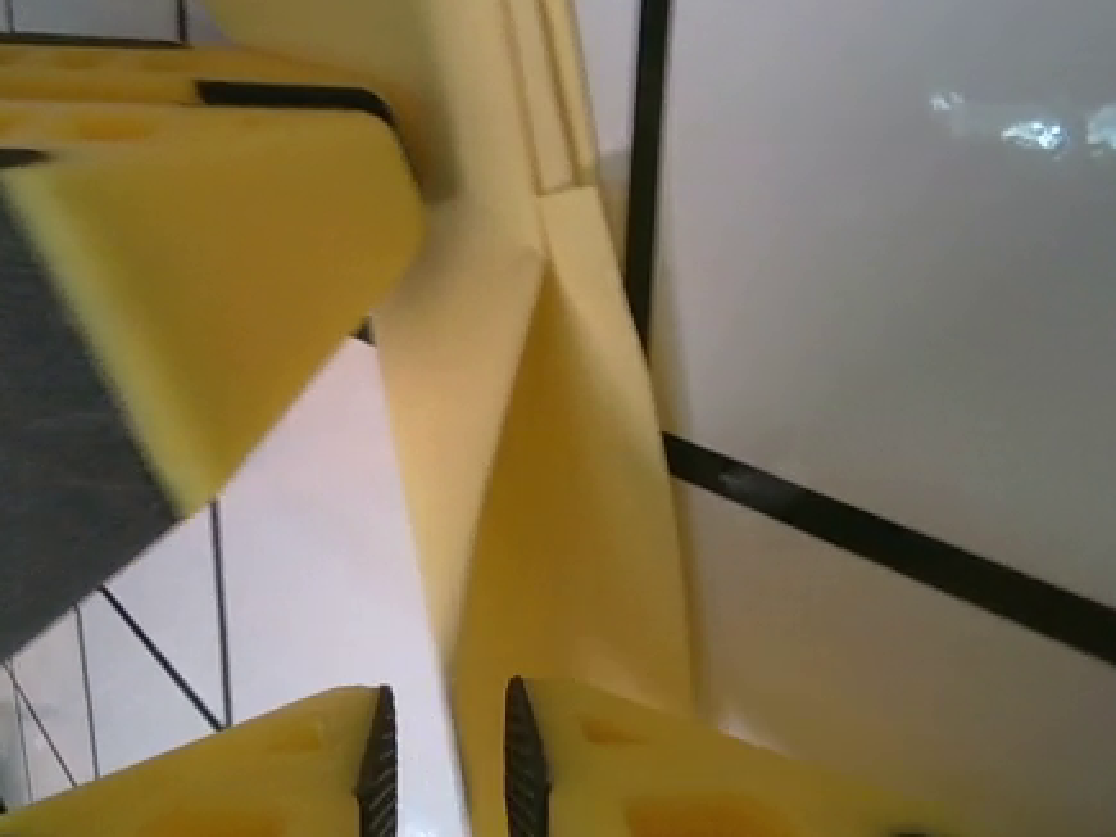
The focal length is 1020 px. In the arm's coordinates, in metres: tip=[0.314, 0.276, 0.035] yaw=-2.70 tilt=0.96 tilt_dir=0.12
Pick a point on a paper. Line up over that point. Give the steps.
Paper: at (547, 424)
Where the gripper would land: (613, 665)
Error right in the image ≈ -0.008 m
Error up in the image ≈ 0.025 m
Image right, in the arm's axes = (cos(yaw), sin(yaw)) = (cos(-2.70), sin(-2.70)) = (-0.904, -0.427)
Image up, in the arm's axes = (-sin(yaw), cos(yaw)) = (0.427, -0.904)
Move = error right · image right + error up · image up = -0.008 · (-0.904, -0.427) + 0.025 · (0.427, -0.904) = (0.018, -0.019) m
Target = tip + move = (0.314, 0.276) + (0.018, -0.019) = (0.332, 0.257) m
Distance to move = √(0.018² + (-0.019)²) = 0.026 m
Lined up before moving (within 0.02 m)? 0.026 ≥ 0.02, so no
